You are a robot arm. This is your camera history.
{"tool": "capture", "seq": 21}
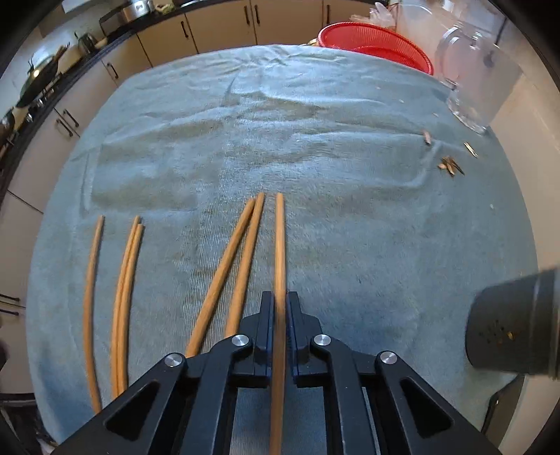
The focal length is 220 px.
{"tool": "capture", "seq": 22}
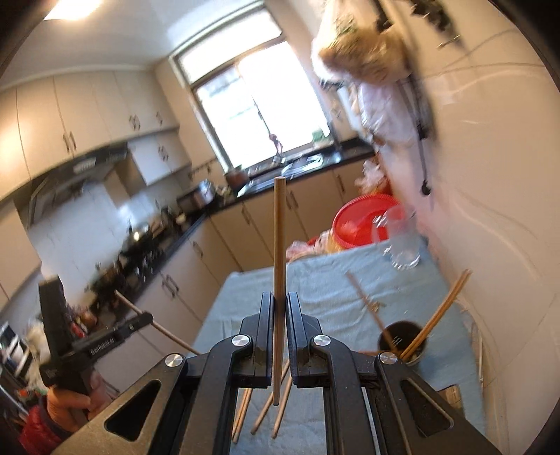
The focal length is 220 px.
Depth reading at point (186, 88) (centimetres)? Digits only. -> 171.4
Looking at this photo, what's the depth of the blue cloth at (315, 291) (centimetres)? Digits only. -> 57.9
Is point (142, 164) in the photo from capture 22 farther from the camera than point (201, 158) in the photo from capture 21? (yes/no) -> yes
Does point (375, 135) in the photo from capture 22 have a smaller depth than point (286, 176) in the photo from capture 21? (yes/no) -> no
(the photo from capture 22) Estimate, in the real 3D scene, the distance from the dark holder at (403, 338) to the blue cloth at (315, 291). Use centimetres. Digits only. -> 30.8
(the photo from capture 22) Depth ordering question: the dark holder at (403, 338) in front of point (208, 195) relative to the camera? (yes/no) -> yes
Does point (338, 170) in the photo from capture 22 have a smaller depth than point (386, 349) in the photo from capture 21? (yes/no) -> no
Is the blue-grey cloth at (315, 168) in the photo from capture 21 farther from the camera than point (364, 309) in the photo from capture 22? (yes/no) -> no
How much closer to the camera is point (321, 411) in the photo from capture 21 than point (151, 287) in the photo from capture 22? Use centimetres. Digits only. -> 100.1
